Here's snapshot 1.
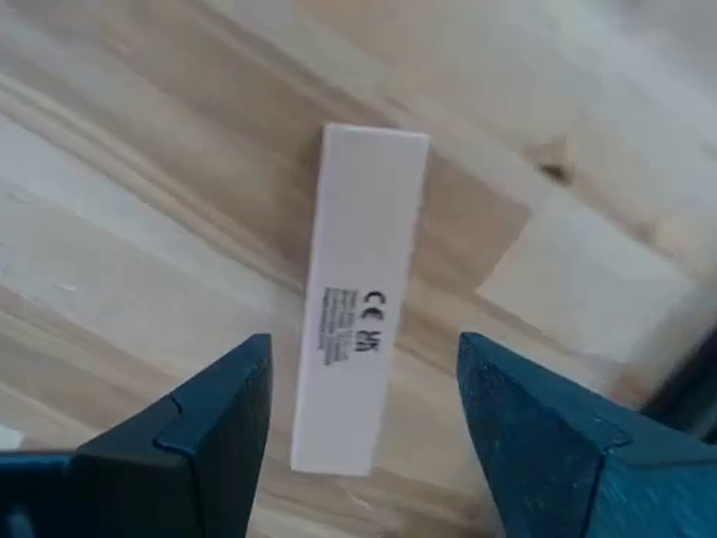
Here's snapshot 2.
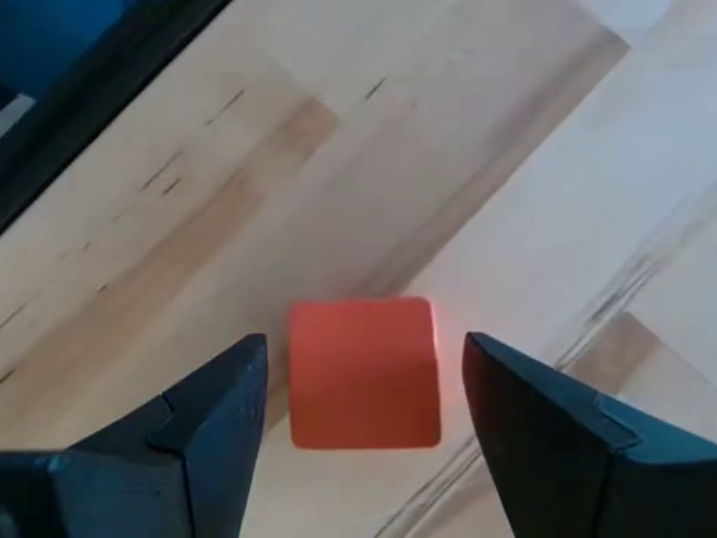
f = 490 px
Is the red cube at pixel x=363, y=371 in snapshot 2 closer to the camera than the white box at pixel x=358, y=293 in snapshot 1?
yes
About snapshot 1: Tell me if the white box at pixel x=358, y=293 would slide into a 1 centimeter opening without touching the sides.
no
